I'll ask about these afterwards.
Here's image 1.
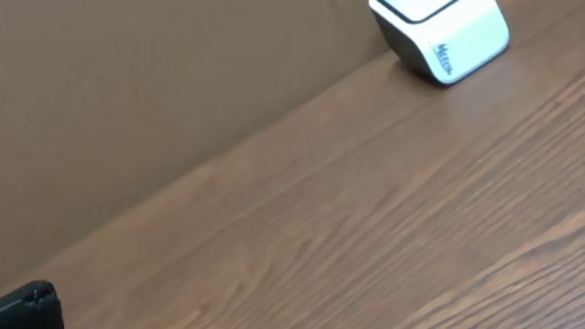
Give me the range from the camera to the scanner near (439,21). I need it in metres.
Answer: 0.469
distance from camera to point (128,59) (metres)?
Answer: 0.601
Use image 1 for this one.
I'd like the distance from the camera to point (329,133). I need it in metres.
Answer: 0.539
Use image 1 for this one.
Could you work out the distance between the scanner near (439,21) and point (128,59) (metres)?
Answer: 0.356
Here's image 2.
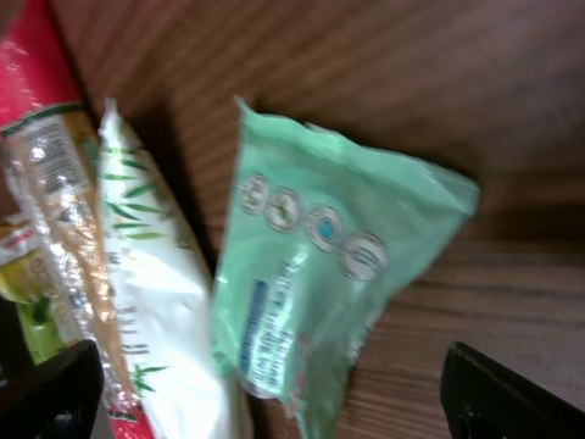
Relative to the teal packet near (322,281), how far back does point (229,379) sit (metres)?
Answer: 0.071
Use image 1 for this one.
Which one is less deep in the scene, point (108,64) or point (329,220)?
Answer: point (329,220)
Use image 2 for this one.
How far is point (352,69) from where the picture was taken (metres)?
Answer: 0.126
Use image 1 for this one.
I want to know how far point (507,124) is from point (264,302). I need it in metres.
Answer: 0.235
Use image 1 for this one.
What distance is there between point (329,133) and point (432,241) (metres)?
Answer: 0.221
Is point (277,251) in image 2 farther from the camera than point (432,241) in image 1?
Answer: Nope
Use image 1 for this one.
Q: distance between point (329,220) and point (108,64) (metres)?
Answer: 0.345
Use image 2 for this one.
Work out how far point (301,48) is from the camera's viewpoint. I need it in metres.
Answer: 0.134
